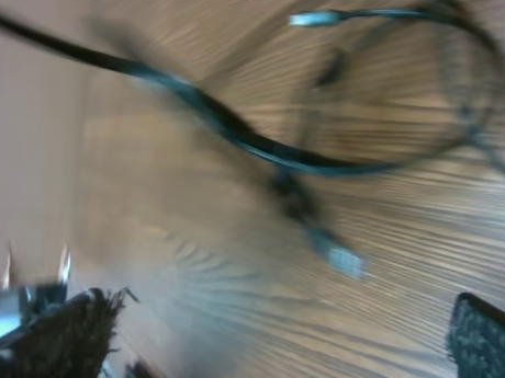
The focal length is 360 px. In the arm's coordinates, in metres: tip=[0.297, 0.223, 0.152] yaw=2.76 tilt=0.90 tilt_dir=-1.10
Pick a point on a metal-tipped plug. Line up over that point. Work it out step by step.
Metal-tipped plug: pixel (317, 18)
Spot straight below the gripper: (473, 261)
Error right in the image ≈ -0.118 m
Error up in the image ≈ 0.200 m
Image right, in the arm's axes = (cos(yaw), sin(yaw)) = (cos(2.76), sin(2.76)) = (-0.928, 0.372)
Image up, in the arm's axes = (-sin(yaw), cos(yaw)) = (-0.372, -0.928)
Move = error right × image right + error up × image up = -0.118 × (-0.928, 0.372) + 0.200 × (-0.372, -0.928) = (0.035, -0.229) m
Goal = tip + move = (0.297, 0.223) + (0.035, -0.229) = (0.332, -0.006) m
Distance to move = √(0.035² + (-0.229)²) = 0.232 m
Lined up before the move (within 0.02 m)? 0.232 ≥ 0.02, so no
